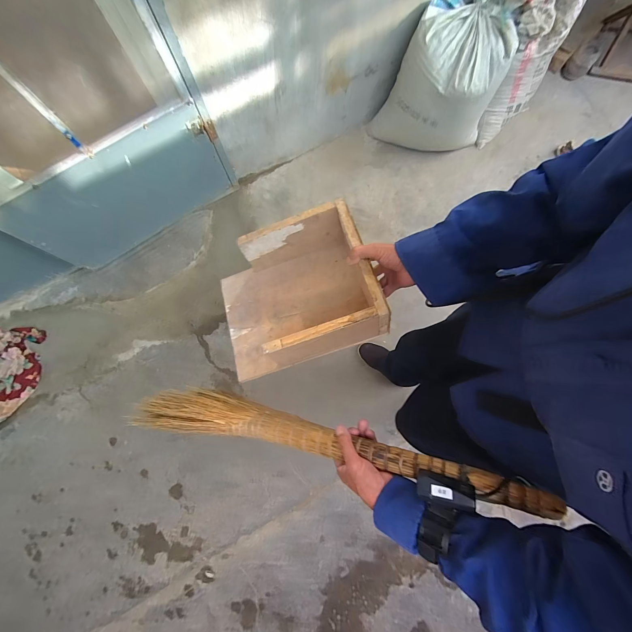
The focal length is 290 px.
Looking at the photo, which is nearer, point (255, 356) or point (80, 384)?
point (255, 356)

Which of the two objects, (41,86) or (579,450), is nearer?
(579,450)

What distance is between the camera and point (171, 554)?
1.12 m

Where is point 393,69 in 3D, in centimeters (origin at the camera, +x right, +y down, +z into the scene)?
(35.8, -114.4, 134.1)

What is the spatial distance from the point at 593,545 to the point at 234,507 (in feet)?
4.01

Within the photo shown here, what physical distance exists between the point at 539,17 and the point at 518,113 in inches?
15.20

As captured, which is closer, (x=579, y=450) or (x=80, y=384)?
(x=579, y=450)

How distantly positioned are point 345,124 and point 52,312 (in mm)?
1675

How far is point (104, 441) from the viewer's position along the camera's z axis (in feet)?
4.01

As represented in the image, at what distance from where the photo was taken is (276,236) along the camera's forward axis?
0.55 metres

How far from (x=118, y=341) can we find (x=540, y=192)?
1.52 m

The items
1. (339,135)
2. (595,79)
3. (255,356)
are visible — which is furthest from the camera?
(595,79)

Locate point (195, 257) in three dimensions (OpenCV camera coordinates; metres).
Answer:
(-0.573, -0.277, 1.369)

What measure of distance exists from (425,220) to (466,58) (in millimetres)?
612

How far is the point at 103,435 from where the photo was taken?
48.42 inches

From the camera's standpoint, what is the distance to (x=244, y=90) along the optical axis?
3.432ft

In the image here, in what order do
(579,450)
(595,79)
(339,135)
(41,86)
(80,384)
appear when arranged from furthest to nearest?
(595,79) → (339,135) → (80,384) → (41,86) → (579,450)

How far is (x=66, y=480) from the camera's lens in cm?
118.0

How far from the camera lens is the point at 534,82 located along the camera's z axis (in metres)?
1.37

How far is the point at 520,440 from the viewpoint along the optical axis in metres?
0.40

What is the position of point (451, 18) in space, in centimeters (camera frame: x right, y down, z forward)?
(52.7, -115.8, 112.4)

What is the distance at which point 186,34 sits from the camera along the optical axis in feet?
2.64

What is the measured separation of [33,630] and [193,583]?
0.61 metres
